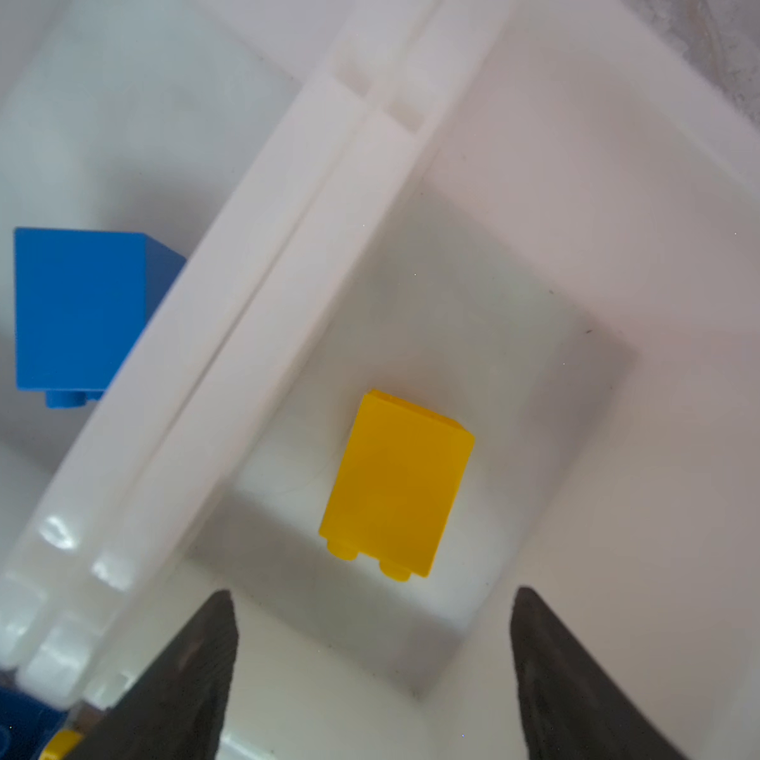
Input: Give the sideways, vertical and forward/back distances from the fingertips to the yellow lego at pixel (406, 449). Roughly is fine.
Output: right: 0.01m, up: 0.02m, forward: 0.03m
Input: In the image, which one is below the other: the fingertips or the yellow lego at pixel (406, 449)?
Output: the fingertips
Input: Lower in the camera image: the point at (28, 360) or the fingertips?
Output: the fingertips
